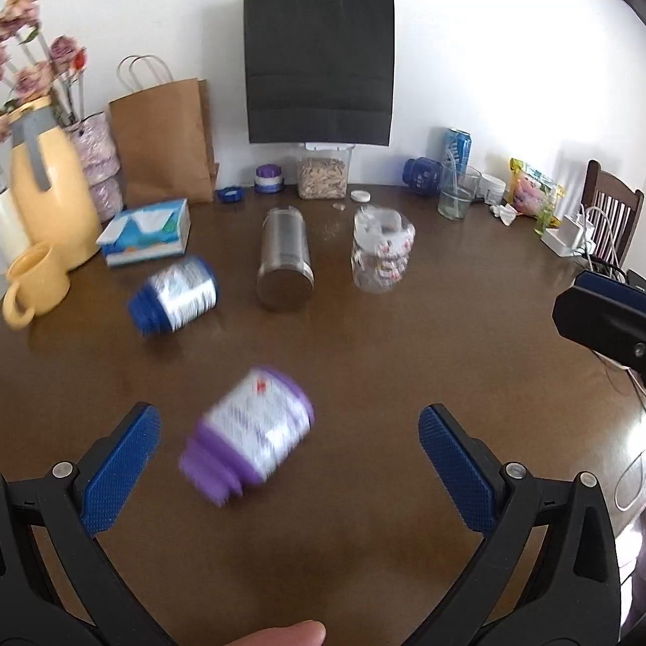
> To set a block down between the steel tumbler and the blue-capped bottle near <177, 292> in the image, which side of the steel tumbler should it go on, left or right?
left
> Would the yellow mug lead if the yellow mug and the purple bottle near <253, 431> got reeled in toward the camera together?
no
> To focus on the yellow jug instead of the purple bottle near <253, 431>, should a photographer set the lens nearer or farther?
farther
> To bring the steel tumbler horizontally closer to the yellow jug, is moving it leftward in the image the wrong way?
no
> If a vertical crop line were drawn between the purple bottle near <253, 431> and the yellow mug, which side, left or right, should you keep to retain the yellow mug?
left
